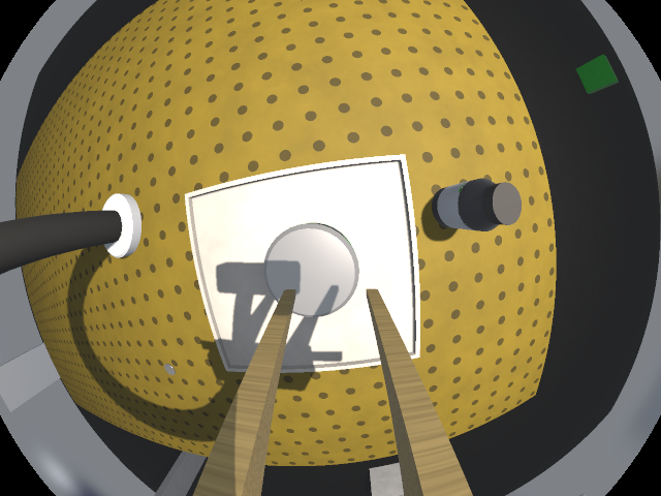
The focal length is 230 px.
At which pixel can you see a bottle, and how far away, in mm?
(477, 205), 142 mm

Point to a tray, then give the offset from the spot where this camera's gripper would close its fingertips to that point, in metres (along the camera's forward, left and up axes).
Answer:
(287, 200), offset (0.100, 0.043, 0.070)

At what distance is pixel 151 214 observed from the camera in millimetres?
233

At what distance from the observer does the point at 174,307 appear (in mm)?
248

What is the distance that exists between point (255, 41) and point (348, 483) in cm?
217.7

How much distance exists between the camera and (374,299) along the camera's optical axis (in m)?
0.110

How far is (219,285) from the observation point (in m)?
0.237

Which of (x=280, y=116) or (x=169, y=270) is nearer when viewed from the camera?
(x=280, y=116)

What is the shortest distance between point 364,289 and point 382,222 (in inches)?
2.77

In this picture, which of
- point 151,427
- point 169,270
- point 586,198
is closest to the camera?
point 169,270

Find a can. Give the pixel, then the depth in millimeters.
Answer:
(312, 269), 194 millimeters

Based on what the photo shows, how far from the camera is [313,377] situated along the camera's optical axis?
0.251 m

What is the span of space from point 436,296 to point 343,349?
0.392 ft

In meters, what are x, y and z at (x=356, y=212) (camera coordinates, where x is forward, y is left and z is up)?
(0.221, -0.026, 0.035)

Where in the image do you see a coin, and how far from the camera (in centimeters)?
(169,369), 26.2 centimeters

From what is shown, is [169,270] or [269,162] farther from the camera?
[169,270]

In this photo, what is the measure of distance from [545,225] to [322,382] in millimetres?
362

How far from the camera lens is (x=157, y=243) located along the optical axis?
237 mm

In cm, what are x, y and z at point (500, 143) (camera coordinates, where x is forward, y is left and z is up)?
(20.5, -20.6, 12.7)

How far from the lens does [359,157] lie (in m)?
0.217

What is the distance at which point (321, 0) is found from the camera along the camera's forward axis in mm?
185
